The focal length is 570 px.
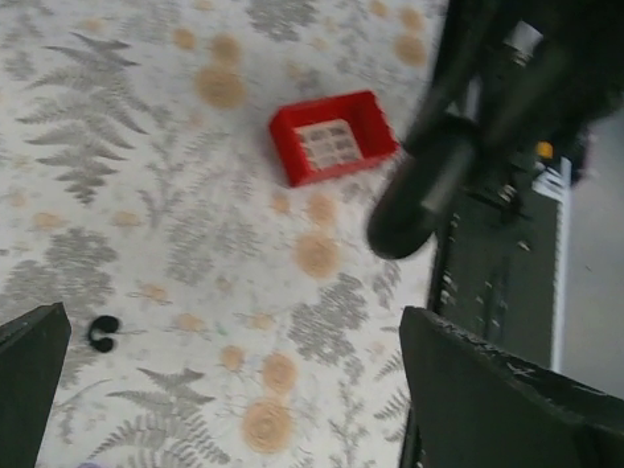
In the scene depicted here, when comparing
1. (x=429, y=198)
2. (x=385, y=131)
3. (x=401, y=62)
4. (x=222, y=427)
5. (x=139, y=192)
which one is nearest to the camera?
(x=429, y=198)

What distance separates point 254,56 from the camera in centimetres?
53.2

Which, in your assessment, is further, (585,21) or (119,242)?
(119,242)

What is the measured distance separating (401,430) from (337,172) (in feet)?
0.729

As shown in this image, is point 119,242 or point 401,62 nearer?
point 119,242

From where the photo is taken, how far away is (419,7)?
64.1 cm

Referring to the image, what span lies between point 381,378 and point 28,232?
0.302 meters

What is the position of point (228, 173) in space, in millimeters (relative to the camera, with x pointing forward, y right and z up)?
(480, -73, 51)

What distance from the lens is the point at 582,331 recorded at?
0.576 metres

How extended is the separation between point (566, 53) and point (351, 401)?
318 millimetres

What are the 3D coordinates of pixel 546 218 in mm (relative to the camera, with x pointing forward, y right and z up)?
(605, 233, 15)

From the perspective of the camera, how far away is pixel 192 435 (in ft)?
1.309

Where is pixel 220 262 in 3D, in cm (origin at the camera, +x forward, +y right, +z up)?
(45.1, -7.5, -2.3)

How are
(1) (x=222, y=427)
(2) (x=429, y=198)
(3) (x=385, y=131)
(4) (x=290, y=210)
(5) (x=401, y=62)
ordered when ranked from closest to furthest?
(2) (x=429, y=198)
(1) (x=222, y=427)
(4) (x=290, y=210)
(3) (x=385, y=131)
(5) (x=401, y=62)

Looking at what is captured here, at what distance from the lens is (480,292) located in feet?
1.781

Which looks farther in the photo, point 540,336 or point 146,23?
point 540,336

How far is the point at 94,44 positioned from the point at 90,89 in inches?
1.77

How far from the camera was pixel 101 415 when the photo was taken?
0.377m

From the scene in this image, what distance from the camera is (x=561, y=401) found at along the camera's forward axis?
0.090 metres

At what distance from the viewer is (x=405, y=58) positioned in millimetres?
607

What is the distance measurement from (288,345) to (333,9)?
348 mm

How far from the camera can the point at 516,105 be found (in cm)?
22.3

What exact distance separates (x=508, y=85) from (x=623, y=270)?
0.474m
